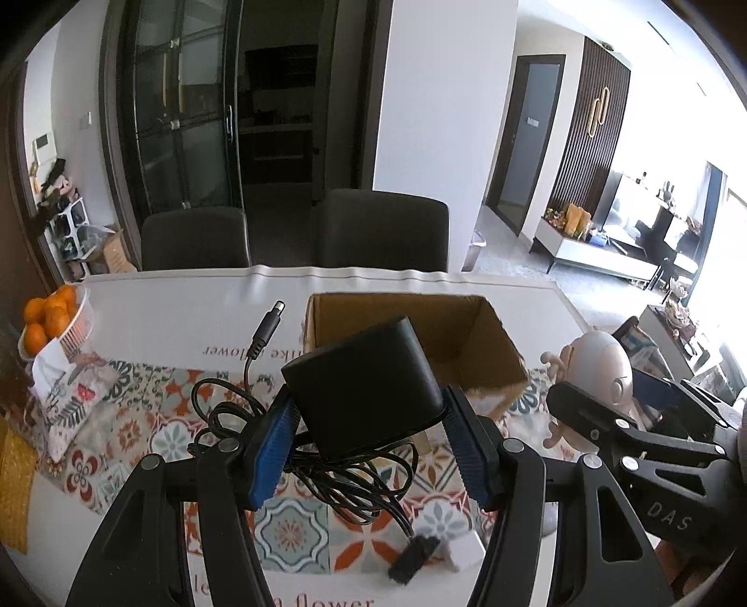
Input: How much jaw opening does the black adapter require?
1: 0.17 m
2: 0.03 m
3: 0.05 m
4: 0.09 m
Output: 3
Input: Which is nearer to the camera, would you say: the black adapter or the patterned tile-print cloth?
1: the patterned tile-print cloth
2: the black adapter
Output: 2
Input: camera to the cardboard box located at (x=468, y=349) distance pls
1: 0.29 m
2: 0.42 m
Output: 2
